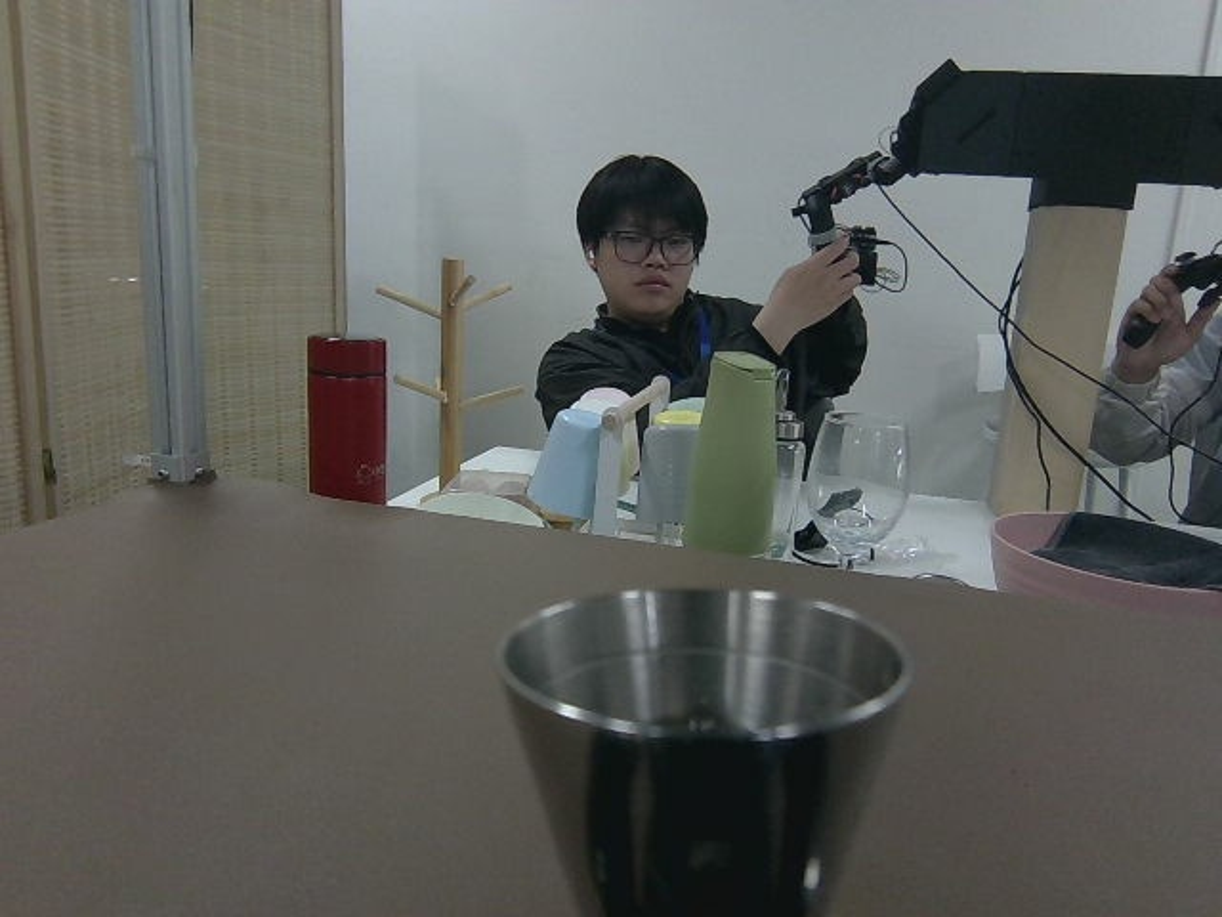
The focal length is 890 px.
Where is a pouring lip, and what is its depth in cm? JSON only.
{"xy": [808, 726], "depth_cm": 17.9}
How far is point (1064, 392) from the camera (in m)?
1.096
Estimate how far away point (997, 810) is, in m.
0.350
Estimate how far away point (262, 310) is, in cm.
166.5
